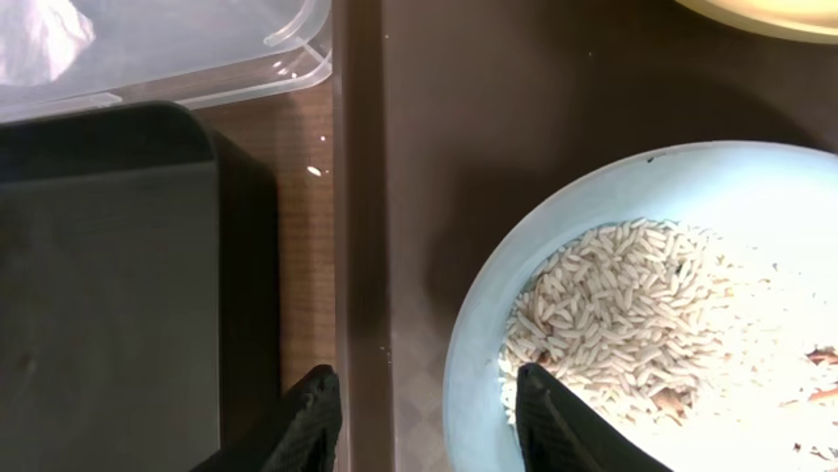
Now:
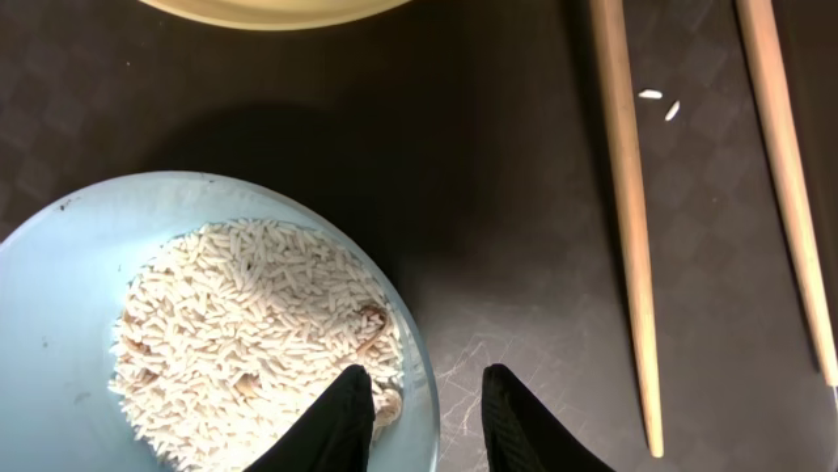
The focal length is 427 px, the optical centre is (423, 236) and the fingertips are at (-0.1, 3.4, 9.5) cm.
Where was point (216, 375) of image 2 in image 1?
[628, 380]
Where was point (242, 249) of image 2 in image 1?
[683, 254]
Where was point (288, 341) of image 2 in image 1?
[728, 365]
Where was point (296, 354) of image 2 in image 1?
[737, 383]
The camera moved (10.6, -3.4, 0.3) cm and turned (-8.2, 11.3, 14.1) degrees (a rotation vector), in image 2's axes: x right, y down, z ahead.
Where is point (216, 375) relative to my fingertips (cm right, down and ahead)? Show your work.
In image 1: (628, 380)
Lens distortion: small
Corrected for the turn = (628, 380) rotated by (8.2, -11.3, -14.1) degrees = (547, 269)
Disparity in x = 547 - 216 = 331 px
Pixels from centre = 547 - 423 = 124 px
Depth = (focal length · move right - pixels from centre · move ahead) / disparity = (427 · 10.6 - 124 · 0.3) / 331 = (4526.2 - 37.2) / 331 = 4489 / 331 = 13.6 cm
Right of the camera = (x - centre x) · depth / focal length = (216 - 423) · 13.6 / 427 = -6.6 cm
Down from the camera = (y - centre y) · depth / focal length = (375 - 236) · 13.6 / 427 = 4.4 cm
Offset = (right, down, depth) - fingertips = (-6.6, 4.4, 13.6) - (-0.1, 3.4, 9.5) = (-6.5, 1.0, 4.1) cm
Between the fingers? no
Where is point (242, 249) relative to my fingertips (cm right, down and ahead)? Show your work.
In image 1: (683, 254)
Lens distortion: small
Corrected for the turn = (683, 254) rotated by (8.2, -11.3, -14.1) degrees = (572, 145)
Disparity in x = 572 - 242 = 330 px
Pixels from centre = 572 - 423 = 149 px
Depth = (focal length · move right - pixels from centre · move ahead) / disparity = (427 · 10.6 - 149 · 0.3) / 330 = (4526.2 - 44.7) / 330 = 4481.5 / 330 = 13.6 cm
Right of the camera = (x - centre x) · depth / focal length = (242 - 423) · 13.6 / 427 = -5.8 cm
Down from the camera = (y - centre y) · depth / focal length = (249 - 236) · 13.6 / 427 = 0.4 cm
Offset = (right, down, depth) - fingertips = (-5.8, 0.4, 13.6) - (-0.1, 3.4, 9.5) = (-5.7, -3.0, 4.1) cm
Between the fingers? no
